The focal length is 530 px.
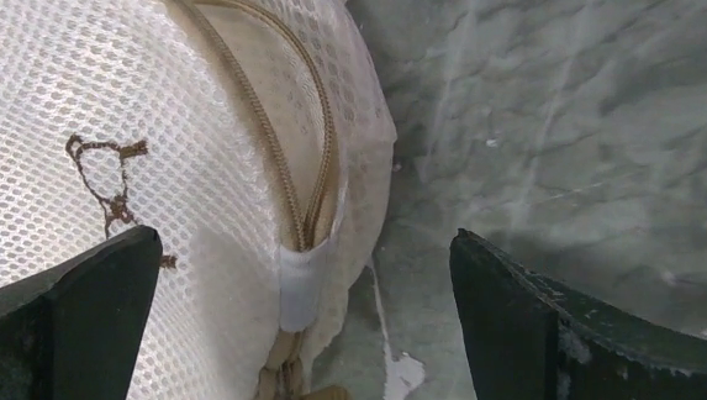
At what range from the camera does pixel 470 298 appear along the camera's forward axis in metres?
0.132

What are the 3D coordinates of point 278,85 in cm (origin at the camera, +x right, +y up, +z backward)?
(-2.1, 3.1, -14.2)

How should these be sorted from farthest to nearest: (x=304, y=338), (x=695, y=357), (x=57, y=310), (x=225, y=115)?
(x=304, y=338) > (x=225, y=115) > (x=57, y=310) > (x=695, y=357)

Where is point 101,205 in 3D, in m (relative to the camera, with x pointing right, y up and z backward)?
(-0.081, -0.002, -0.168)

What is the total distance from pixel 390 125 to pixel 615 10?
0.210ft

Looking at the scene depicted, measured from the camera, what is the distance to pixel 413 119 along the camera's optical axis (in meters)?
0.158

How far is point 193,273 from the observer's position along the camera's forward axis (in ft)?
0.511

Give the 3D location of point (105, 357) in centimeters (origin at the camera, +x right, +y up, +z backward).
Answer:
(-5.4, -3.4, -11.3)

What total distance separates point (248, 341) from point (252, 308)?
0.011 meters

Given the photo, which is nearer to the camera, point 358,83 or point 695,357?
point 695,357

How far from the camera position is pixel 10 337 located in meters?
0.078

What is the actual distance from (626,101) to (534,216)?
3.8 cm

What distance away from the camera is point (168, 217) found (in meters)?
0.156

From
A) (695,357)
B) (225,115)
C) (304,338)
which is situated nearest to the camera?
(695,357)

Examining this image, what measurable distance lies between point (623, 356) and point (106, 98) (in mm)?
143

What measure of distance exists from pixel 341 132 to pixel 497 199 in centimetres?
4.9

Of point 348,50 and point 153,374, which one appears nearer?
point 348,50

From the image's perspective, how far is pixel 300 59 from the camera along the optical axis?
0.143 metres

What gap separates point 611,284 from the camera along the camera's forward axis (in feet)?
0.499

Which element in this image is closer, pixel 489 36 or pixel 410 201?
pixel 489 36

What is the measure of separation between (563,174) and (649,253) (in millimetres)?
30

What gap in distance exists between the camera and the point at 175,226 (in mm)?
155

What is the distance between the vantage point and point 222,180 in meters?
0.141
